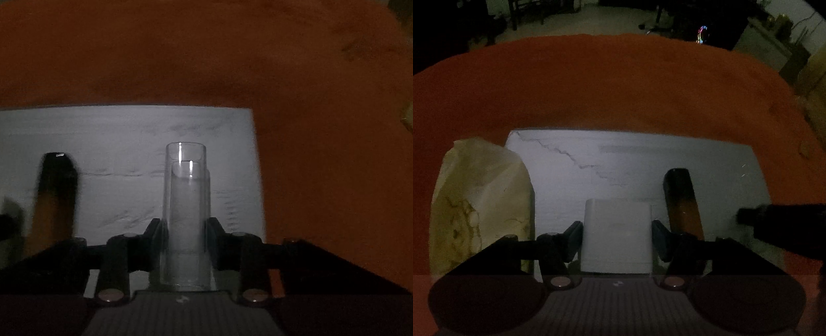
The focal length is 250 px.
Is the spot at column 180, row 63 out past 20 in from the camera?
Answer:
no
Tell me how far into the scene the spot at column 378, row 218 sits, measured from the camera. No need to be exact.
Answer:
about 8 in
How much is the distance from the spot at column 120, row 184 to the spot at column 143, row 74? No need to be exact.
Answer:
about 5 in
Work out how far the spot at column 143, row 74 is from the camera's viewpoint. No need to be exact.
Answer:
about 10 in
